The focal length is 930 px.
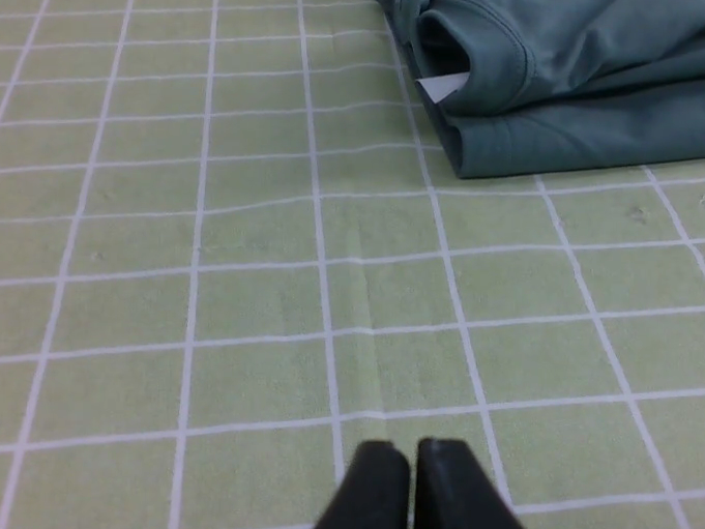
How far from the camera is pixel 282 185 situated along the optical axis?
0.404 m

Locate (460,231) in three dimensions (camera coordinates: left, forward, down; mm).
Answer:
(-44, 377, -13)

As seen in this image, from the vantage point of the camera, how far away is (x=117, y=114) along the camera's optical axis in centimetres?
45.3

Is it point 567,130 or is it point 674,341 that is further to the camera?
point 567,130

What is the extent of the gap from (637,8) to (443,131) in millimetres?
102

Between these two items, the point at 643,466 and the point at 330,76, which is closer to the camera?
the point at 643,466

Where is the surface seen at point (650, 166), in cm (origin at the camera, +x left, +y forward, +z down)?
(-13.3, 41.3, -4.4)

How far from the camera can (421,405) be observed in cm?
30.5

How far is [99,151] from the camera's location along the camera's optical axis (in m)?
0.428

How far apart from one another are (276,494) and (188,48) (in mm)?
302

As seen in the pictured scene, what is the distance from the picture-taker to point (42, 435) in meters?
0.298

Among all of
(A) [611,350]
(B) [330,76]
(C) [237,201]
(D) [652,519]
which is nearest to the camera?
(D) [652,519]

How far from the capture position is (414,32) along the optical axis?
1.378 feet

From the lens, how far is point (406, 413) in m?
0.302

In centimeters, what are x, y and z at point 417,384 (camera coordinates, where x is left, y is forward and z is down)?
(-2.2, 31.2, 4.0)

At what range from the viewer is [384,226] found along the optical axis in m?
0.380

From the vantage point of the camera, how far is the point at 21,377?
12.53 inches

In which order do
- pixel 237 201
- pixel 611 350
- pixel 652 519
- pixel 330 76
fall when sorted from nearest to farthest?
1. pixel 652 519
2. pixel 611 350
3. pixel 237 201
4. pixel 330 76

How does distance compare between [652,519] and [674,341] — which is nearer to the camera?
[652,519]

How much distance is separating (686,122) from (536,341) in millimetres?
149

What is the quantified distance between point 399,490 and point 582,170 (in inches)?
13.14

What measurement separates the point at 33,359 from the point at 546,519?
178mm

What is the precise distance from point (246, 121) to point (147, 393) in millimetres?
176
